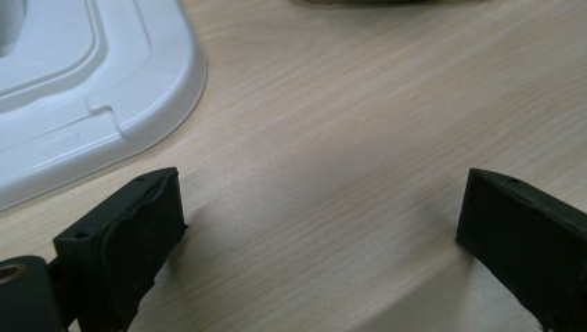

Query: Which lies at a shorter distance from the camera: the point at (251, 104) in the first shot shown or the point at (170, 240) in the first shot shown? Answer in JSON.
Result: {"result": "point at (170, 240) in the first shot shown"}
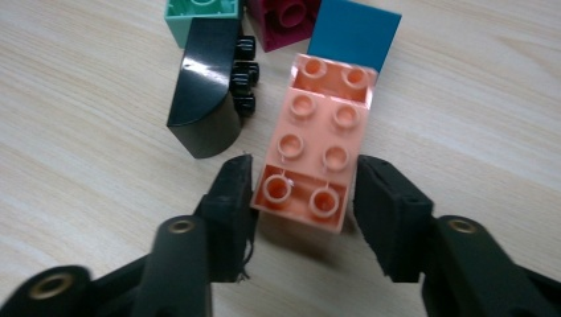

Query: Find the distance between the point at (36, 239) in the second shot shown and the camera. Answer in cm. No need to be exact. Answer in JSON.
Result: {"result_cm": 11}
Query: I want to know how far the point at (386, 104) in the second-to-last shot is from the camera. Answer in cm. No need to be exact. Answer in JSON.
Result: {"result_cm": 12}
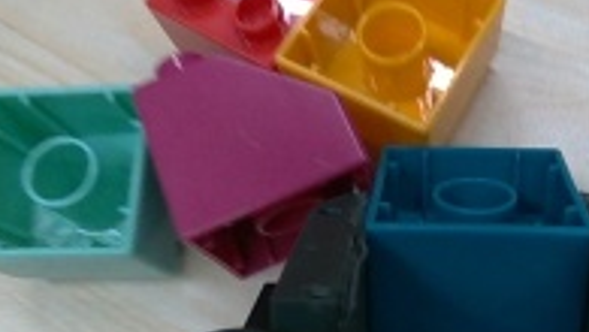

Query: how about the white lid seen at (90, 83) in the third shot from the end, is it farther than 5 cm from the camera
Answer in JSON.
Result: {"result": true}
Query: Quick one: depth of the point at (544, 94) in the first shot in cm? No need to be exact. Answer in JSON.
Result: {"result_cm": 12}
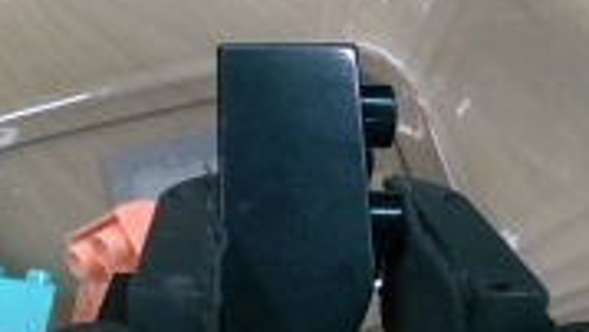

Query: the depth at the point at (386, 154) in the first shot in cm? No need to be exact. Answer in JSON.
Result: {"result_cm": 11}
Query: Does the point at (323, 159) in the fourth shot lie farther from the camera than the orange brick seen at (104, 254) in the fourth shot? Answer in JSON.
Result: {"result": false}
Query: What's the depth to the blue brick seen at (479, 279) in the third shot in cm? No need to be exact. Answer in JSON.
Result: {"result_cm": 8}
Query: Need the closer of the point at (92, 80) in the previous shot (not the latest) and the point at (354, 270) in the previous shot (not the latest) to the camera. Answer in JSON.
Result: {"result": "point at (354, 270) in the previous shot (not the latest)"}
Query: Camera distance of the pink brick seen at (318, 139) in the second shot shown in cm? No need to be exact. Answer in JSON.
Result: {"result_cm": 9}
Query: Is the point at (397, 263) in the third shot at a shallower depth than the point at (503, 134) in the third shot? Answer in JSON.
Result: {"result": true}
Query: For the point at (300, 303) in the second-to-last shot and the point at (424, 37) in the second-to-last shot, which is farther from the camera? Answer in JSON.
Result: {"result": "point at (424, 37) in the second-to-last shot"}
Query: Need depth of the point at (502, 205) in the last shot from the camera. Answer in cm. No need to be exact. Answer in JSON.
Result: {"result_cm": 26}
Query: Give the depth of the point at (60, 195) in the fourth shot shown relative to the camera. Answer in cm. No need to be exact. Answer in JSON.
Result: {"result_cm": 25}
